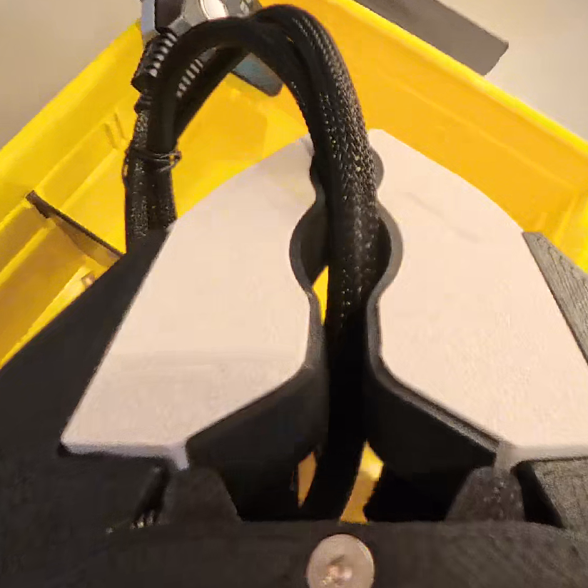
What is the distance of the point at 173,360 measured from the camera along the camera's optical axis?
0.259ft

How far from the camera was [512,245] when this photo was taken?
8.9 cm

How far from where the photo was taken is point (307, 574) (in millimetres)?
57

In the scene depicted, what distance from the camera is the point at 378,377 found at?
0.245 feet

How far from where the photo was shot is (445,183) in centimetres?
10.3

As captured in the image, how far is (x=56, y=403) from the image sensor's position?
2.98 inches

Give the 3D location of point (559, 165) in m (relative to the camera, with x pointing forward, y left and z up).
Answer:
(0.252, -0.125, 0.060)

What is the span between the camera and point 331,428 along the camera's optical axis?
0.344 feet

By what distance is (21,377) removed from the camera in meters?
0.079

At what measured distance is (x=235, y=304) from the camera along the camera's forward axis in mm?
85

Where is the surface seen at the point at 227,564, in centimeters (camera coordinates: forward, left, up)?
(5.7, 0.5, -2.3)
